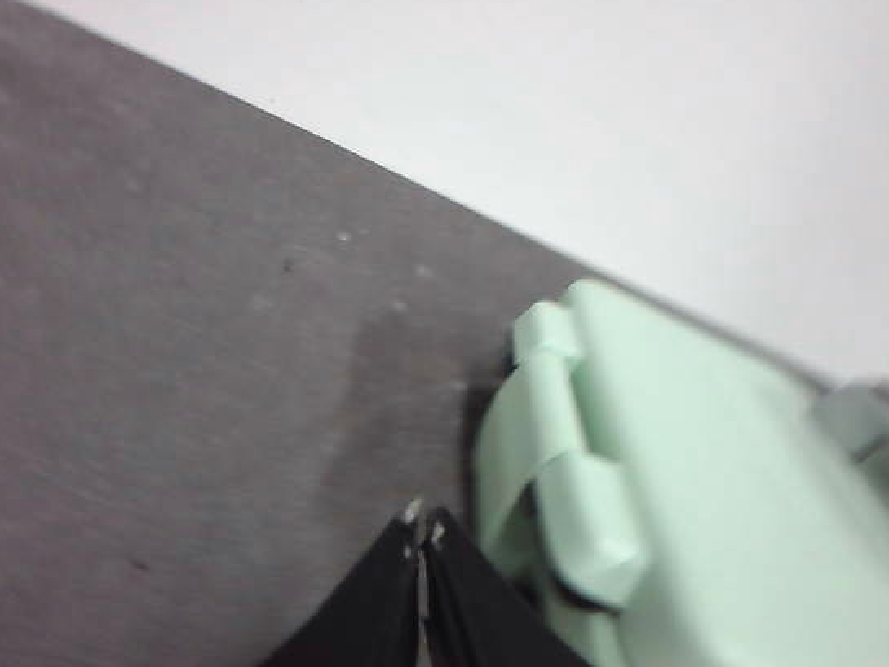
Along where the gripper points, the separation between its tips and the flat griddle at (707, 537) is 10.2 cm.
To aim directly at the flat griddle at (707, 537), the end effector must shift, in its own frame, down.
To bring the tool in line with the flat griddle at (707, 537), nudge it right.
